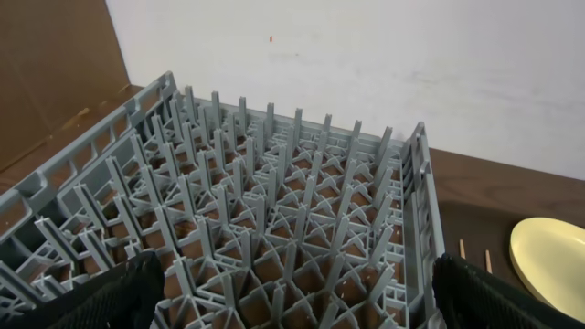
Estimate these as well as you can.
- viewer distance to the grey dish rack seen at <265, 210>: 16.6 inches
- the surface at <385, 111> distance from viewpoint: 23.7 inches
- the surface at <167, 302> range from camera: 13.4 inches
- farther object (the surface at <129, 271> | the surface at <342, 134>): the surface at <342, 134>
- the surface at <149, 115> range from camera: 20.9 inches
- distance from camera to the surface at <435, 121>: 23.2 inches
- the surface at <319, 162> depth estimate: 20.4 inches
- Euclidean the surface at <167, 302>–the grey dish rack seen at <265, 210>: 6.4 inches
